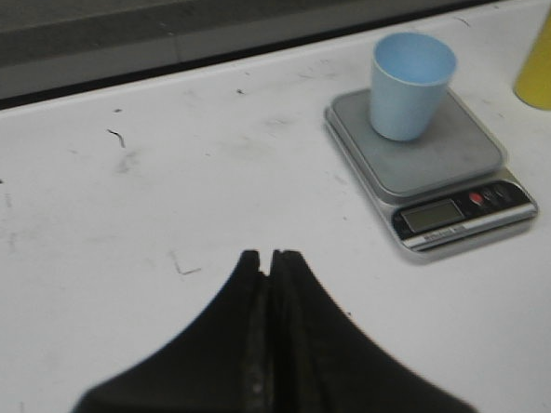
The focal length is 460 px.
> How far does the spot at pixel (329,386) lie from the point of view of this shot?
6.5 cm.
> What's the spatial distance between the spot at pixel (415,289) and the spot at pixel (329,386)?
36.6 cm.
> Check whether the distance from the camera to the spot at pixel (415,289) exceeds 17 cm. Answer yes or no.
Yes.
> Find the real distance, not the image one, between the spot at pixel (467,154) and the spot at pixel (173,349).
44.0 cm.
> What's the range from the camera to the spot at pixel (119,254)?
42.7 cm.
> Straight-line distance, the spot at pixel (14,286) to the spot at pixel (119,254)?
9.0 cm.
